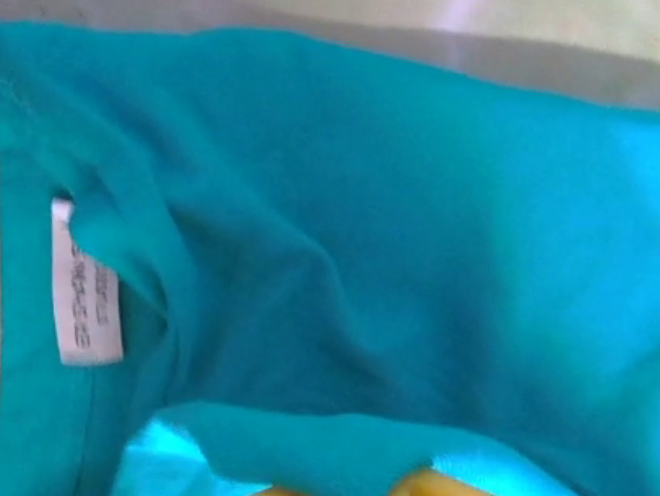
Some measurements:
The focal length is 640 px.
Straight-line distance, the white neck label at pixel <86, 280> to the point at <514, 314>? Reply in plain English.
Measured point to point, the white neck label at pixel <86, 280> and the point at <514, 314> are 4.4 inches apart.
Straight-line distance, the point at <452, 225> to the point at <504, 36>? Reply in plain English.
Measured point to point, the point at <452, 225> and the point at <504, 36> are 2.0 inches apart.
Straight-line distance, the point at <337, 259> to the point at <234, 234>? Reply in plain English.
Measured point to point, the point at <337, 259> and the point at <234, 234> are 1.1 inches apart.
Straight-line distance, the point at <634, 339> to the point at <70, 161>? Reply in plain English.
Measured point to point, the point at <634, 339> and the point at <70, 161> are 6.2 inches apart.
